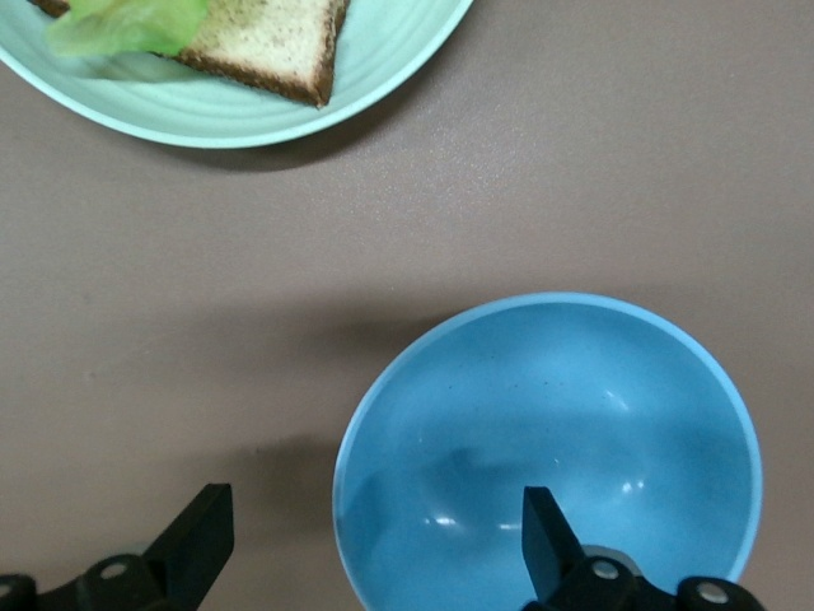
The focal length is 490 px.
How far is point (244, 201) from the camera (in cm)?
19.2
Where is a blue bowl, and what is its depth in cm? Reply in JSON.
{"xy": [580, 395], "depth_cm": 18.6}
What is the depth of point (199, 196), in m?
0.19
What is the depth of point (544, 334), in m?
0.17
